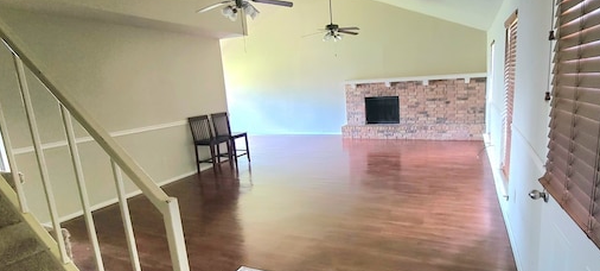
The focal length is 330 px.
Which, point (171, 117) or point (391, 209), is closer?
point (391, 209)

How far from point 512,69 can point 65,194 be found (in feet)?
16.8

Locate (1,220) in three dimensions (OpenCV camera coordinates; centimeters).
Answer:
(-133, 38, 163)

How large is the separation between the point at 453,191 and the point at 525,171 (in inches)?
73.9

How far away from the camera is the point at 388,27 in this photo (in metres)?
7.76

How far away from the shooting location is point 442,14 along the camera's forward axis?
6.47 m

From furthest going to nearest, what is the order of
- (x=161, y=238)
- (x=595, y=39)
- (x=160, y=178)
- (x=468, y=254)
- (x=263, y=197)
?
1. (x=160, y=178)
2. (x=263, y=197)
3. (x=161, y=238)
4. (x=468, y=254)
5. (x=595, y=39)

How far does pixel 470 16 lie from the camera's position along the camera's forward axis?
5369 mm

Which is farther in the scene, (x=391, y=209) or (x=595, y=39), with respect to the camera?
(x=391, y=209)

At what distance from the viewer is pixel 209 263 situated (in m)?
2.83

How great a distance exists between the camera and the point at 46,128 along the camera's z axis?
4069 mm

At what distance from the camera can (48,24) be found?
403 centimetres

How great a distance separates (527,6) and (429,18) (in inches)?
220

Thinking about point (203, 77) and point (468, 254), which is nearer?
point (468, 254)

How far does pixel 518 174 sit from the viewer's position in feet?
7.84

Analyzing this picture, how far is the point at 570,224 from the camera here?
1.18 m

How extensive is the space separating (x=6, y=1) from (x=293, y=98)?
639 centimetres

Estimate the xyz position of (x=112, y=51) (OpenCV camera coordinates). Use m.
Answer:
(-2.46, -1.11, 4.66)

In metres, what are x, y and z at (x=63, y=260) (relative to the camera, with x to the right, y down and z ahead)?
(-1.03, 0.55, 1.56)

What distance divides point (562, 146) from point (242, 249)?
8.39 ft

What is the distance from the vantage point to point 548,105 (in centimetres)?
153

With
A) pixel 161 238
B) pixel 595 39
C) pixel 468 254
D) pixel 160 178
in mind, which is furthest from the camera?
pixel 160 178

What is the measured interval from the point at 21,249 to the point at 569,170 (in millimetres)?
2224
